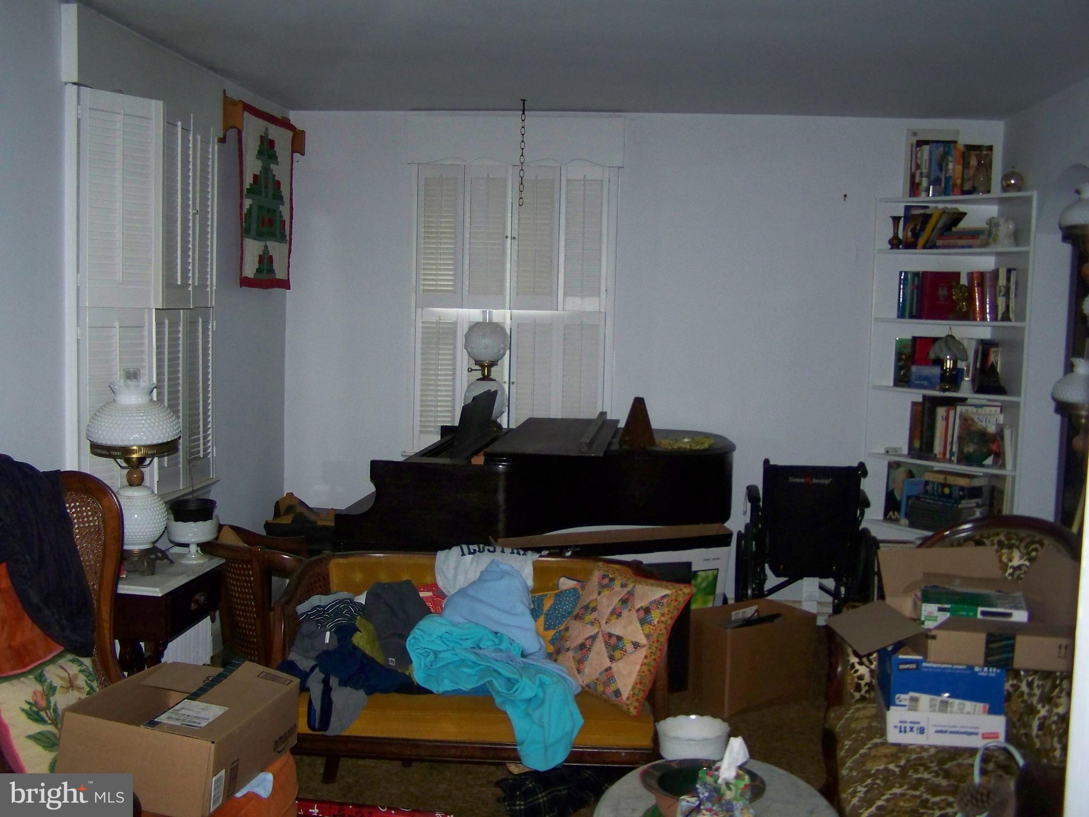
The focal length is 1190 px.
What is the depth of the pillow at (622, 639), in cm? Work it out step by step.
Opposite edges: (687, 584), (624, 709)
Real size ≈ 39.2 cm
Size in pixels = √((687 - 624)² + (709 - 584)²) = 140 px
Distance from the camera = focal length · real size / size in pixels = 1190 · 39.2 / 140 = 333.2 cm
